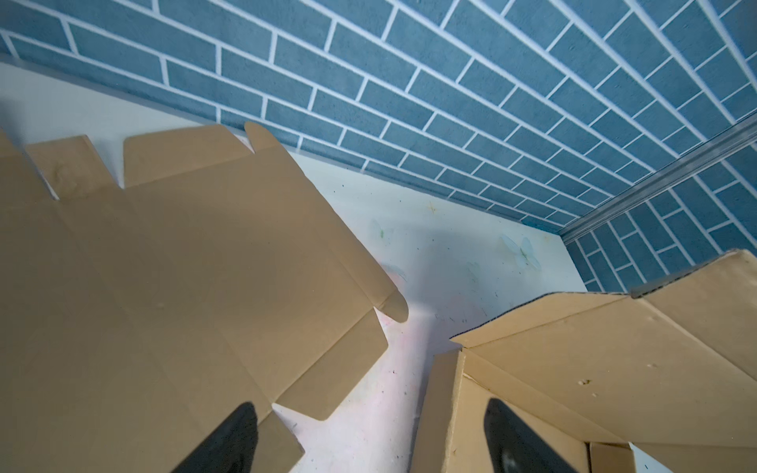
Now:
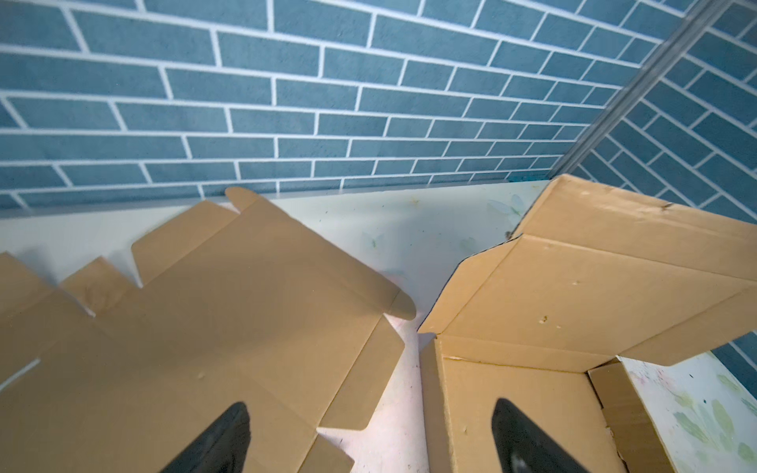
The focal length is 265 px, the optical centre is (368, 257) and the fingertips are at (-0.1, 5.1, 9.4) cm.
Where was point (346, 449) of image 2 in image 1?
[298, 435]
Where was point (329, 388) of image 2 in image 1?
[297, 365]
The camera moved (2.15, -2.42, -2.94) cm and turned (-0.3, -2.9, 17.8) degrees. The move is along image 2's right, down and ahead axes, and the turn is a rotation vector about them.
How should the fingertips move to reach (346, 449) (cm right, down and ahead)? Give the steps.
In image 1: (298, 435)
Lens distortion: small, but non-square pixels can throw off triangulation
Depth by eye ≈ 28.9 cm
Right of the camera ≈ -2.3 cm
Down from the camera ≈ 19.4 cm
Offset = (right, down, depth) − fingertips = (-2.3, 19.4, 28.9) − (-0.1, 5.1, 9.4) = (-2.2, 14.3, 19.5) cm
Between the fingers? no
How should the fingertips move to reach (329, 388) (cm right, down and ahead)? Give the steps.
In image 1: (297, 365)
Lens distortion: small, but non-square pixels can throw off triangulation
Depth by eye ≈ 31.7 cm
Right of the camera ≈ -4.7 cm
Down from the camera ≈ 14.5 cm
Offset = (right, down, depth) − fingertips = (-4.7, 14.5, 31.7) − (-0.1, 5.1, 9.4) = (-4.6, 9.4, 22.3) cm
Between the fingers? no
